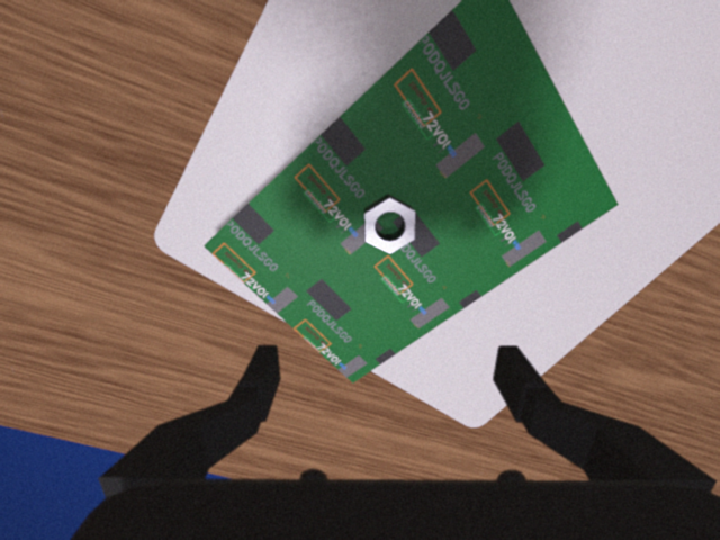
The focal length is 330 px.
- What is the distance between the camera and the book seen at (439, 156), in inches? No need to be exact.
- 7in.
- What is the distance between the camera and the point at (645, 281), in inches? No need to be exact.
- 9in.
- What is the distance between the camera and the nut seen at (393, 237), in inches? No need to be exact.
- 7in.
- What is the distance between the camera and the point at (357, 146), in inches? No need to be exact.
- 7in.
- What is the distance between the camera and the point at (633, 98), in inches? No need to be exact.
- 7in.
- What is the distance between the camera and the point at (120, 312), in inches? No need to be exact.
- 9in.
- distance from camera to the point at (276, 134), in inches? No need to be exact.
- 7in.
